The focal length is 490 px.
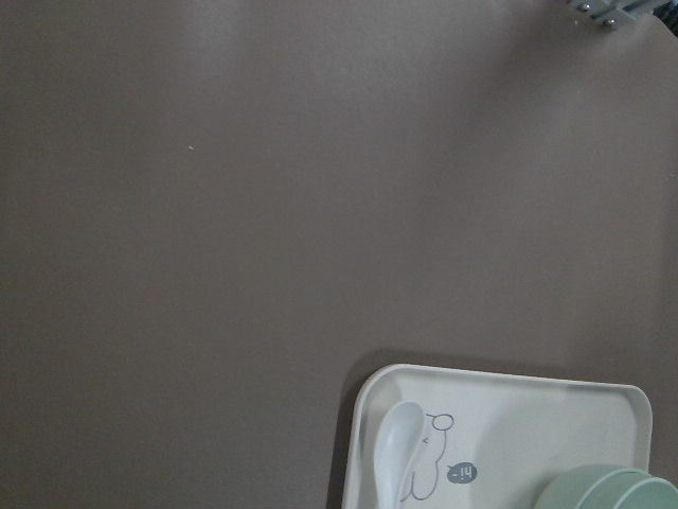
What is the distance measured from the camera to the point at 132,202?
285mm

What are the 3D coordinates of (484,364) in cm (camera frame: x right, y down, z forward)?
(11.4, 8.4, 38.8)

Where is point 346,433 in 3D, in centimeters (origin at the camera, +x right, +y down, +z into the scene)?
(0.5, 12.1, 33.9)

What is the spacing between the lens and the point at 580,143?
1.426 ft

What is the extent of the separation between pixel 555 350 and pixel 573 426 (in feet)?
0.229

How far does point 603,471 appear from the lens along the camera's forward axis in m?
0.372

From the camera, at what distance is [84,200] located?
0.901ft

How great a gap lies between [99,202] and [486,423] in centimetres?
31.8

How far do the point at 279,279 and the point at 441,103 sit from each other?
0.601 ft

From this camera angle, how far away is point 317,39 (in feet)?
1.092

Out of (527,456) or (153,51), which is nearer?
(153,51)

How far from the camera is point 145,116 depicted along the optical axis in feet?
0.946

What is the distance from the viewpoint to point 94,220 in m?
0.277

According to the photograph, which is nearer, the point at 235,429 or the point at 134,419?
the point at 134,419

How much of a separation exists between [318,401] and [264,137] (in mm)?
177

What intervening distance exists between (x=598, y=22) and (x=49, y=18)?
438mm

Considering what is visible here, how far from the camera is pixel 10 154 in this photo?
0.260 meters

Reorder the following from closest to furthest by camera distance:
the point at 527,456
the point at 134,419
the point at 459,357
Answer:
the point at 134,419 < the point at 459,357 < the point at 527,456

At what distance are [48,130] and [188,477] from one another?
0.702 ft

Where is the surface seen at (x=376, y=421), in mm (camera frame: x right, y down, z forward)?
(25, 112, 338)

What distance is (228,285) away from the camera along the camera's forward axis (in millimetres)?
307

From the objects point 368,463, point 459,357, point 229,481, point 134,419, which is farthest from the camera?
point 459,357

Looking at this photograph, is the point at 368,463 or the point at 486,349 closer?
the point at 368,463
